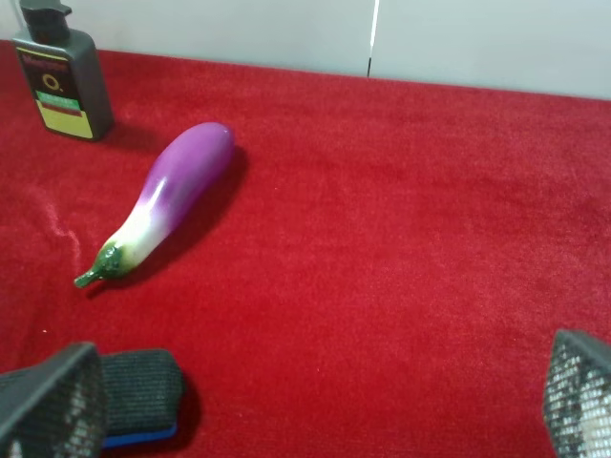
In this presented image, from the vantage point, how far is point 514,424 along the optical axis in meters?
0.395

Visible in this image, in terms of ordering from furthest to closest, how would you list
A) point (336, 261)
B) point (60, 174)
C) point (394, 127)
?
1. point (394, 127)
2. point (60, 174)
3. point (336, 261)

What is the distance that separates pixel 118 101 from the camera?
609 mm

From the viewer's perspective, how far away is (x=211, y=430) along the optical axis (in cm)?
38.5

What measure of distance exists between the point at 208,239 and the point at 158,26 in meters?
0.303

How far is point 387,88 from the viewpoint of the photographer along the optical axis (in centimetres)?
64.5

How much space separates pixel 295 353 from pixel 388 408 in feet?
0.248

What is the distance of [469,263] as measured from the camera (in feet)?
1.592

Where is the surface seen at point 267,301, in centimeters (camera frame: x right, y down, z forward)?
(-3.1, 5.6, 45.2)

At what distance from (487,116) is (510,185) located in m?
0.104

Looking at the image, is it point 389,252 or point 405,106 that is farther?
point 405,106

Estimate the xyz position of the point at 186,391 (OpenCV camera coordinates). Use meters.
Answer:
(-0.083, 0.111, 0.402)

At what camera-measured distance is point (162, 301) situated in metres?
0.449

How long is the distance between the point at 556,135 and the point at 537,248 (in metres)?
0.163

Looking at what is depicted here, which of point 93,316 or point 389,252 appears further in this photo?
point 389,252

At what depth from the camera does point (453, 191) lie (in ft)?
1.775

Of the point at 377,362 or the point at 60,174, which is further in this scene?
the point at 60,174

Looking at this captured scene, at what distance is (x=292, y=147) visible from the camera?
1.883 ft

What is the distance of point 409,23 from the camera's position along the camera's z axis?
0.626 meters

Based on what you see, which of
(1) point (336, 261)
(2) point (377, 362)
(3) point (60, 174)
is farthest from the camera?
(3) point (60, 174)

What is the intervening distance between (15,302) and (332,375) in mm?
245

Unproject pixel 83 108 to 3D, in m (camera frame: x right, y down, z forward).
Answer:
(-0.204, -0.111, 0.534)
